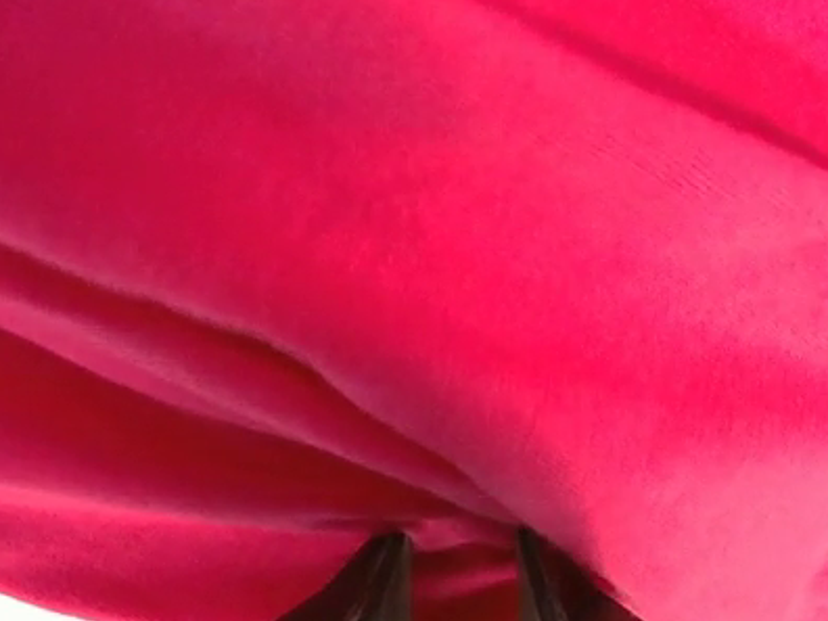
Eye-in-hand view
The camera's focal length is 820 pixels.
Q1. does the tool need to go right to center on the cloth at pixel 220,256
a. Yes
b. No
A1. b

